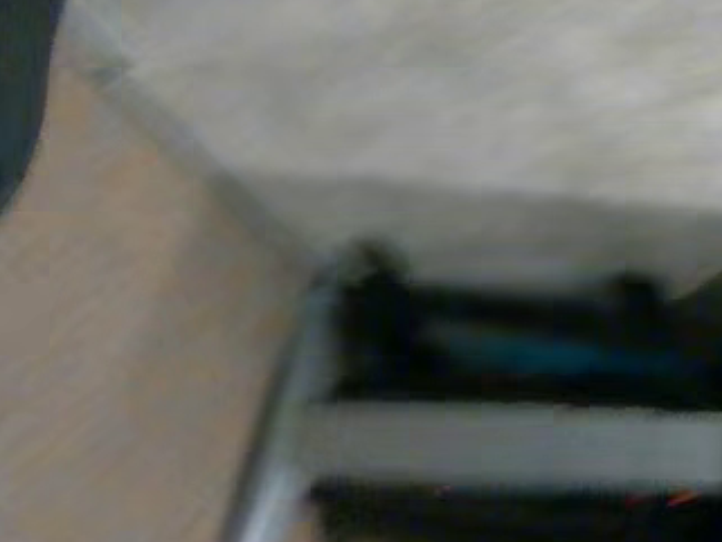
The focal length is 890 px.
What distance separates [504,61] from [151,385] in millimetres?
605

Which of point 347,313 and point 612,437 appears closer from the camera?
point 612,437

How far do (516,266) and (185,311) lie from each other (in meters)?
0.459

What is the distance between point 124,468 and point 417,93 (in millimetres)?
574

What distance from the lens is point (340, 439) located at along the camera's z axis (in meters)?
1.313

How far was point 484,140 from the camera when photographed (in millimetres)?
1037

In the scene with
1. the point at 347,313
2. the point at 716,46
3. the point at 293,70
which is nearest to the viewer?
the point at 716,46

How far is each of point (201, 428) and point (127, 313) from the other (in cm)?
20.4

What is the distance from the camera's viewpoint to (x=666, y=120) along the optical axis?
3.016 feet

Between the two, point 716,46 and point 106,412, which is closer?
point 716,46

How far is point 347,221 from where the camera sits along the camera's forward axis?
129.4cm

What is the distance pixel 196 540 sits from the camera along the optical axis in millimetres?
1241

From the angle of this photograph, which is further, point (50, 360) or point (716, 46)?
point (50, 360)

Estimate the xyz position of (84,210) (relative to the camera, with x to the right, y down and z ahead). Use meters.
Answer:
(-0.318, -0.073, 1.075)

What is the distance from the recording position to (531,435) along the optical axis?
1.172 m

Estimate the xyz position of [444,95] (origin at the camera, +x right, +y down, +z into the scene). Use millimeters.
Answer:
(94, -198, 986)

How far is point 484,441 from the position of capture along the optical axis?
3.946ft

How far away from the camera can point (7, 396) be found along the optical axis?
3.310ft

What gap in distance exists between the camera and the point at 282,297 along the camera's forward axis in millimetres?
1361

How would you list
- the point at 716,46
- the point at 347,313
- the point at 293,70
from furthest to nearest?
the point at 347,313
the point at 293,70
the point at 716,46

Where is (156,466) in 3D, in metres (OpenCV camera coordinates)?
(-0.251, 0.241, 1.182)

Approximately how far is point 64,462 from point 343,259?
19.81 inches

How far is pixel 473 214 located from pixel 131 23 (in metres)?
0.488
